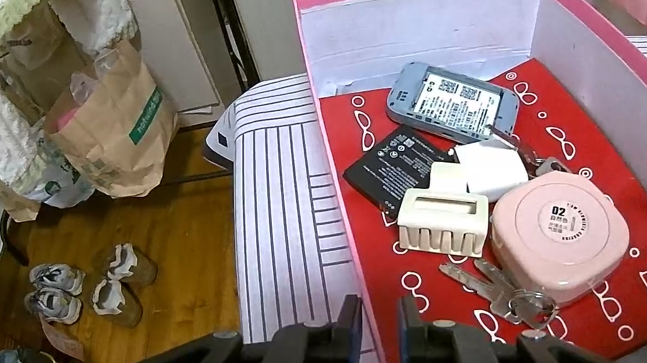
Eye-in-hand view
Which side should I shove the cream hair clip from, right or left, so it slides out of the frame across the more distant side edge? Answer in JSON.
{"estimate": "right"}
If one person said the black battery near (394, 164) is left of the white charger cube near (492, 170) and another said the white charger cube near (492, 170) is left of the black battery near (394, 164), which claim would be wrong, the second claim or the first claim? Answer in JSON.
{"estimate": "the second claim"}
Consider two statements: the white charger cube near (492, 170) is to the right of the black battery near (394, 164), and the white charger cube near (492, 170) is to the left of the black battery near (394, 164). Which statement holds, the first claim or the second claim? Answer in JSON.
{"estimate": "the first claim"}
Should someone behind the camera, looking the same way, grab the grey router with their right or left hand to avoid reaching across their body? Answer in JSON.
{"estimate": "right"}
